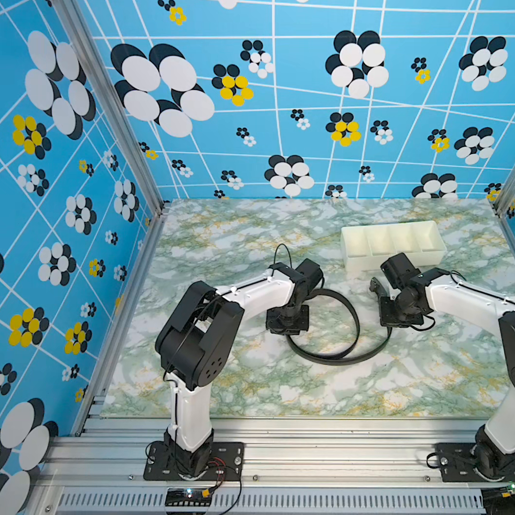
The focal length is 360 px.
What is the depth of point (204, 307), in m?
0.558
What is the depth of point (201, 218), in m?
1.196
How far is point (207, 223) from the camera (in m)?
1.184
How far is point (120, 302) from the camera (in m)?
1.051
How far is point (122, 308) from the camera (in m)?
1.042
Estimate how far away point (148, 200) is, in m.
1.219
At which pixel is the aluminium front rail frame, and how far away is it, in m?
(330, 451), 0.796 m
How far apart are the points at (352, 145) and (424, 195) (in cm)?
33.9
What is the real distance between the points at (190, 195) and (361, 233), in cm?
60.3
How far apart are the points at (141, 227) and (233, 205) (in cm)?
30.7
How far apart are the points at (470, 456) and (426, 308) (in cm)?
34.7
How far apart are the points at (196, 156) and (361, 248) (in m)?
0.592
